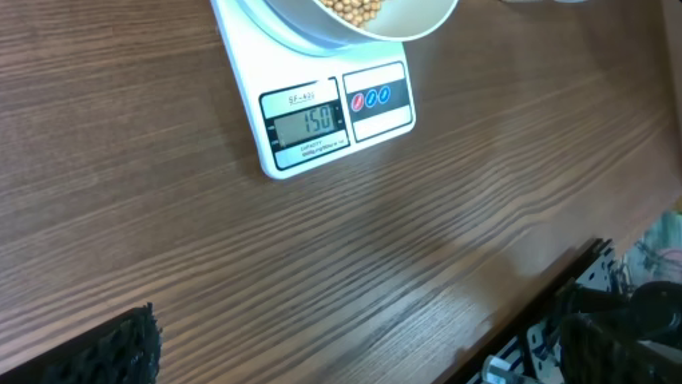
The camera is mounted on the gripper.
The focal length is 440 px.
Q1. Estimate the camera's range to the point at [302, 149]. A rough figure will do.
A1. 32 cm

Q2. Is the point at [328, 50] nearer to the camera than the point at [439, 273], or the other way round?
A2. The point at [328, 50]

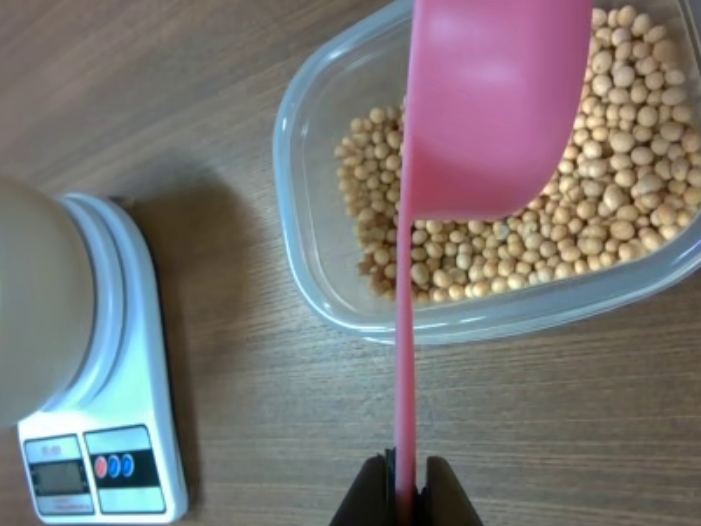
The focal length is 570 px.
Q3. Estimate the camera's range to the point at [516, 83]. A rough figure will do.
A3. 10 cm

Q4. Is the point at [388, 324] nearer to the camera than the point at [551, 439], or the other way round?
A4. The point at [388, 324]

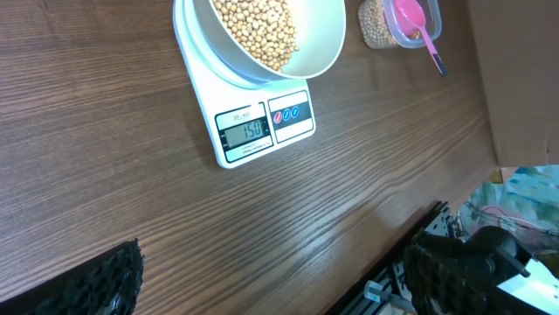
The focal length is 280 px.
Q5. Estimate the camera's range to the point at [175, 39]. A rough figure will do.
A5. 30 cm

Q6. Is the point at [354, 179] nearer to the camera than the point at [459, 36], or the other way round?
A6. The point at [354, 179]

